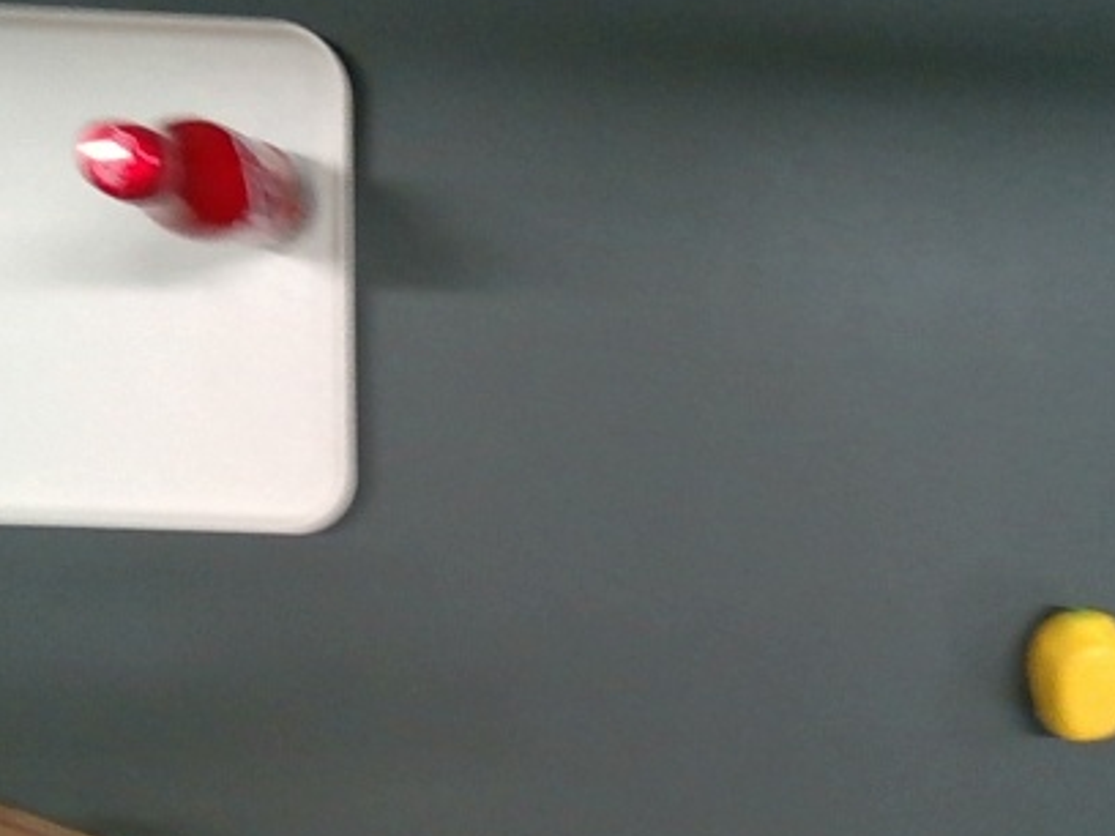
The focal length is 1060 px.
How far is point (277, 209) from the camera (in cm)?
49.8
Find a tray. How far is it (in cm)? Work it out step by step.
Position in the image: (9, 331)
Edges: (36, 524), (52, 13)
Span in pixels = √((52 − 36)² + (524 − 13)²) = 511 px
Actual span ≈ 26.8 cm
Distance from the camera = focal length × actual span ÷ span in pixels = 1060 × 26.8 ÷ 511 = 55.6 cm
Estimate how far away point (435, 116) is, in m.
0.55
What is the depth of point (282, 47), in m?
0.54
